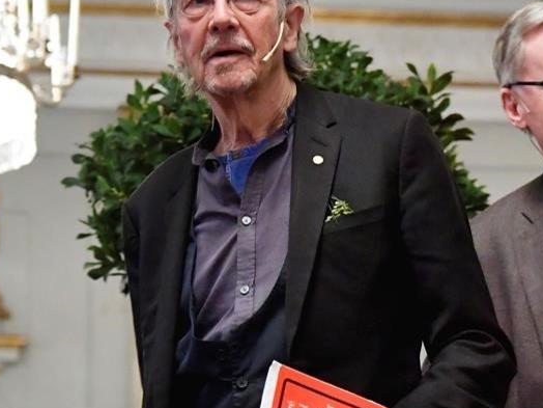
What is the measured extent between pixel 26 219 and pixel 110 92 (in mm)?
751

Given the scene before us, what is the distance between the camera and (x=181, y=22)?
8.22ft

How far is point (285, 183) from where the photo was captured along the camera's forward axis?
2497 mm

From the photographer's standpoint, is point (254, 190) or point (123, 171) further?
point (123, 171)

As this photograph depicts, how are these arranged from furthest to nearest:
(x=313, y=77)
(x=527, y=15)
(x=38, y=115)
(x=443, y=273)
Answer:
(x=38, y=115) → (x=313, y=77) → (x=527, y=15) → (x=443, y=273)

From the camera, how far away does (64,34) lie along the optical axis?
9319mm

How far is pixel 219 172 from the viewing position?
257 centimetres

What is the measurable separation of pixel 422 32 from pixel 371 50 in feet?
1.27

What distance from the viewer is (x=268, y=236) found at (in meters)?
2.45

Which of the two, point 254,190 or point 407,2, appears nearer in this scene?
point 254,190

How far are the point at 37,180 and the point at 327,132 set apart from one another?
6903mm

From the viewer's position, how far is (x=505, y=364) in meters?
2.37

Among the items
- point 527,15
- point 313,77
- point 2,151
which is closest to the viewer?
point 527,15

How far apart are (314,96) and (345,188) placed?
0.19m

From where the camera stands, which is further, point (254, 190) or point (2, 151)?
point (2, 151)

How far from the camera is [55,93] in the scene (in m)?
6.73

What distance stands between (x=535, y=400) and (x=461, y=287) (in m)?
0.40

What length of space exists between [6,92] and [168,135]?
5.43 feet

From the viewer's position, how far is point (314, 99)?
2.57m

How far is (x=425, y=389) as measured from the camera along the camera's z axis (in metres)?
2.28

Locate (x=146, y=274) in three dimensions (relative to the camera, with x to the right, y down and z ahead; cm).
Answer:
(-17, 10, 259)

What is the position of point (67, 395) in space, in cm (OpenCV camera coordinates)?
(-98, 92, 909)

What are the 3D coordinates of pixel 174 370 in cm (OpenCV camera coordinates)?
(-13, 21, 244)
